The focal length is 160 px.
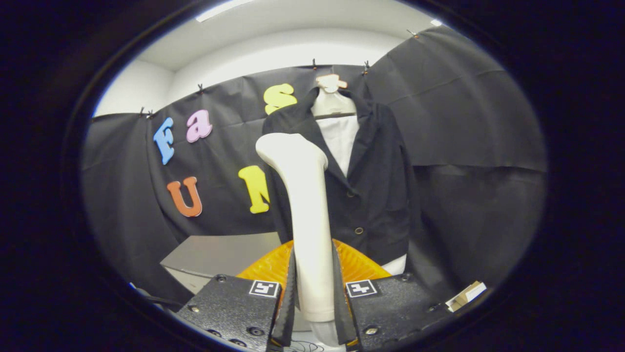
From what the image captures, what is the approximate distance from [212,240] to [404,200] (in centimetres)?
80.4

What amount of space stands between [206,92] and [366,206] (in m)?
1.228

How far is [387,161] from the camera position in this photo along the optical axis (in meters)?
0.437

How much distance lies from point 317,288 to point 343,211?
1.116 feet

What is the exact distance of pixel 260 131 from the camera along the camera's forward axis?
829mm

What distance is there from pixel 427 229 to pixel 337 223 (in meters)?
0.656

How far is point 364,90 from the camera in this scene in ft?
3.193

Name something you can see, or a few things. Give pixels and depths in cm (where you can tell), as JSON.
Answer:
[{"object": "black jacket", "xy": [371, 186], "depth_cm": 43.3}, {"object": "white steamer", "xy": [305, 210], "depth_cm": 12.5}, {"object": "white ceiling", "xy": [286, 14]}]

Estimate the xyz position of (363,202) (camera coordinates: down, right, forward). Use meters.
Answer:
(0.078, 0.133, 0.430)

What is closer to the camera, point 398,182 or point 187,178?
point 398,182

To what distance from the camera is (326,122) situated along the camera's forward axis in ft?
1.390

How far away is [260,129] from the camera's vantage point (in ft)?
2.716

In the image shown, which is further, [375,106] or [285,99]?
[285,99]

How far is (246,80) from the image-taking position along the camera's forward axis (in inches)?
29.69

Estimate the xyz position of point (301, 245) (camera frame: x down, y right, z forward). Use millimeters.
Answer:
(60, -12, 113)

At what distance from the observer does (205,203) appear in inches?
32.05

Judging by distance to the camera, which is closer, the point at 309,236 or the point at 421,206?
the point at 309,236

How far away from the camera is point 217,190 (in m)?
0.822
